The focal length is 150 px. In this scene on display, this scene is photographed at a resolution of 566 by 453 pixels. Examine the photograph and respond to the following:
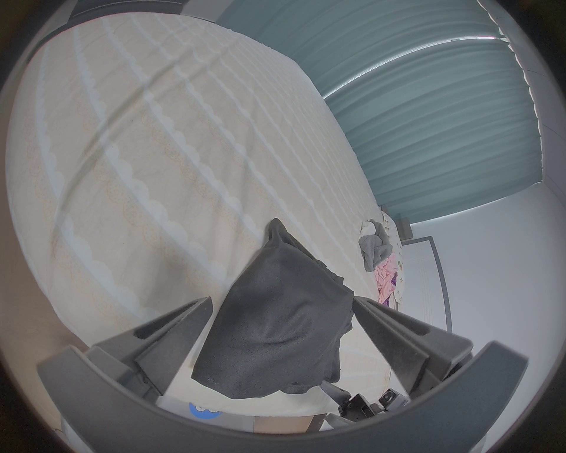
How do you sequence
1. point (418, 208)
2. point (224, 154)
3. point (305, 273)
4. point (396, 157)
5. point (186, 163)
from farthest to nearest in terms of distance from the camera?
point (418, 208), point (396, 157), point (305, 273), point (224, 154), point (186, 163)

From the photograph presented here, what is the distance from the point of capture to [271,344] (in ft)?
0.505

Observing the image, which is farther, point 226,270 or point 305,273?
point 305,273

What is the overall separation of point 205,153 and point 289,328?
0.827 feet

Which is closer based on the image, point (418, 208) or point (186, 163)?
point (186, 163)

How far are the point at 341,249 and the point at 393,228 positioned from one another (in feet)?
3.733

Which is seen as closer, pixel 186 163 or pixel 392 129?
pixel 186 163

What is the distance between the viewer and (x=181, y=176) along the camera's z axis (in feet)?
0.485

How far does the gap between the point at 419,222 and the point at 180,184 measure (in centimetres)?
222.7

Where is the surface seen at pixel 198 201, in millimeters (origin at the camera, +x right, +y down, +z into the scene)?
(-94, -28, 159)

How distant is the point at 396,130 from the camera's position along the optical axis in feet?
3.459

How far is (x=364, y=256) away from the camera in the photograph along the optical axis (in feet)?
1.785

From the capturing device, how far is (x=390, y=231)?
1150 millimetres

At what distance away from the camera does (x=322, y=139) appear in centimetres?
53.9

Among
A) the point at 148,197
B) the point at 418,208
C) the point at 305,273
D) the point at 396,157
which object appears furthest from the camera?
the point at 418,208

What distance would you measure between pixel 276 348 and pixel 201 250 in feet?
0.470

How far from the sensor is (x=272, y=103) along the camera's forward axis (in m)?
0.331

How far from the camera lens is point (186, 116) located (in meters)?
0.160

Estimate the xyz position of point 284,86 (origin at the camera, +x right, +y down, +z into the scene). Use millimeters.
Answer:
(5, -498, 425)

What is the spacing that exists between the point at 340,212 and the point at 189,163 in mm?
418

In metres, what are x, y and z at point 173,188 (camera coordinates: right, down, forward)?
(-0.116, -0.042, 0.140)

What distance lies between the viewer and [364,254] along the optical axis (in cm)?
53.3

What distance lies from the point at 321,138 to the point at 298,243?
47.7 cm
